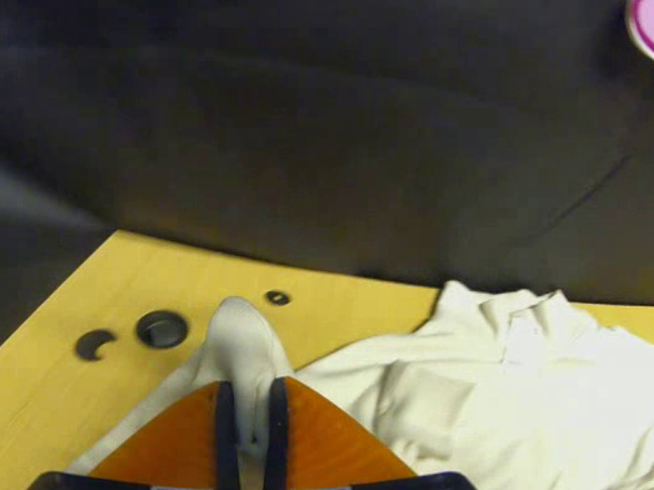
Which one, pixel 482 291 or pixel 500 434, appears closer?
pixel 500 434

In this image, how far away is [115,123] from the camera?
277mm

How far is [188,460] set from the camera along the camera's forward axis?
0.264ft

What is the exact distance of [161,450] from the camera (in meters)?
0.083

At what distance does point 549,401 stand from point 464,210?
216 mm

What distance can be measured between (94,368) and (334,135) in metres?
0.295

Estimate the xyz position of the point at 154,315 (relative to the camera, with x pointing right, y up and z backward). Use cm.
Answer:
(-16.3, -8.1, -35.4)

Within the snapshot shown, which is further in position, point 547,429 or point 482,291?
point 482,291

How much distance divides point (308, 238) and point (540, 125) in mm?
240

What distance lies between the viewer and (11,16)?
18.2 centimetres

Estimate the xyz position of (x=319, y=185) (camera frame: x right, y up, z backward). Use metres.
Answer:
(-0.005, 0.054, -0.319)

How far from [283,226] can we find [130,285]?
0.585 feet

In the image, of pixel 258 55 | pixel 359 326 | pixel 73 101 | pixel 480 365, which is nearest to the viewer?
pixel 258 55

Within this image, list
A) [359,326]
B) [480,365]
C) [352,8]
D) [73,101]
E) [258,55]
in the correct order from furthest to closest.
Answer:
[359,326]
[480,365]
[73,101]
[258,55]
[352,8]

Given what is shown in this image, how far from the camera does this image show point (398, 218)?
342mm

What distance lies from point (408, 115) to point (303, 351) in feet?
0.796

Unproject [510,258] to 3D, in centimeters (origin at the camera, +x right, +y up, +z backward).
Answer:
(18.5, -1.8, -37.1)

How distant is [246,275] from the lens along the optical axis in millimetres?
419

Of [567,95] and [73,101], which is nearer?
[567,95]

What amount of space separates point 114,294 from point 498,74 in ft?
1.323

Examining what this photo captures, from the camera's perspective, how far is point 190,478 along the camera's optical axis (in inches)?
2.86

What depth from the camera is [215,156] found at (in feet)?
0.992

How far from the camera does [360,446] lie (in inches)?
3.70
